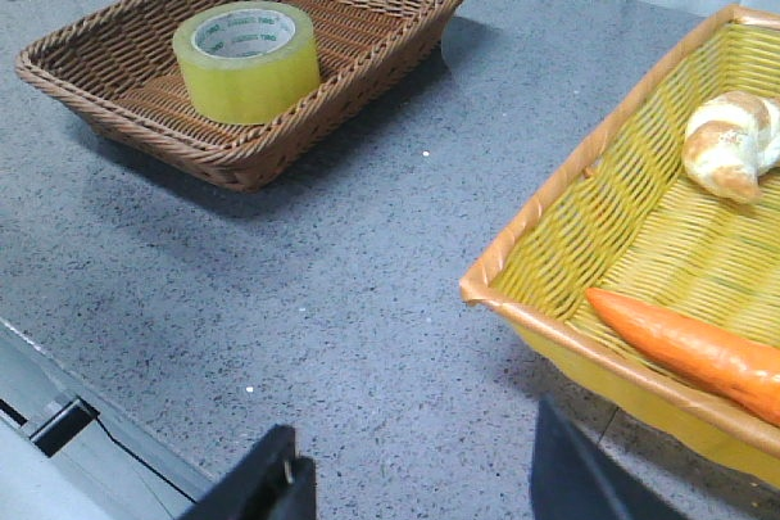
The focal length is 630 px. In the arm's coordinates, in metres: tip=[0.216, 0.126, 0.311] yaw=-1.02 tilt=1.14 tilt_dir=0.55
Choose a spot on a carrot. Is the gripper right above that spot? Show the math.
Carrot: at (774, 381)
Spot straight below the gripper: below the image
Gap right in the image ≈ 0.164 m
Gap up in the image ≈ 0.118 m
Image right, in the arm's axes = (cos(yaw), sin(yaw)) = (cos(-1.02), sin(-1.02)) = (0.523, -0.852)
Image up, in the arm's axes = (-sin(yaw), cos(yaw)) = (0.852, 0.523)
Move = gap right × image right + gap up × image up = 0.164 × (0.523, -0.852) + 0.118 × (0.852, 0.523) = (0.186, -0.078) m
Goal = tip + move = (0.216, 0.126) + (0.186, -0.078) = (0.402, 0.048) m
Length of the move = √(0.186² + (-0.078)²) = 0.202 m
Lined up (within 0.02 m)? 0.202 ≥ 0.02, so no
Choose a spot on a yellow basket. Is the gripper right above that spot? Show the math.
Yellow basket: at (620, 221)
Spot straight below the gripper: below the image
Gap right in the image ≈ 0.131 m
Gap up in the image ≈ 0.260 m
Image right, in the arm's axes = (cos(yaw), sin(yaw)) = (cos(-1.02), sin(-1.02)) = (0.523, -0.852)
Image up, in the arm's axes = (-sin(yaw), cos(yaw)) = (0.852, 0.523)
Move = gap right × image right + gap up × image up = 0.131 × (0.523, -0.852) + 0.260 × (0.852, 0.523) = (0.290, 0.024) m
Goal = tip + move = (0.216, 0.126) + (0.290, 0.024) = (0.506, 0.150) m
Length of the move = √(0.290² + 0.024²) = 0.291 m
Lined up (within 0.02 m)? 0.291 ≥ 0.02, so no
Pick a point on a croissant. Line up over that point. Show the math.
Croissant: at (742, 134)
Spot straight below the gripper: below the image
Gap right in the image ≈ 0.216 m
Gap up in the image ≈ 0.308 m
Image right, in the arm's axes = (cos(yaw), sin(yaw)) = (cos(-1.02), sin(-1.02)) = (0.523, -0.852)
Image up, in the arm's axes = (-sin(yaw), cos(yaw)) = (0.852, 0.523)
Move = gap right × image right + gap up × image up = 0.216 × (0.523, -0.852) + 0.308 × (0.852, 0.523) = (0.375, -0.023) m
Goal = tip + move = (0.216, 0.126) + (0.375, -0.023) = (0.591, 0.103) m
Length of the move = √(0.375² + (-0.023)²) = 0.376 m
Lined up before moving (within 0.02 m)? 0.376 ≥ 0.02, so no
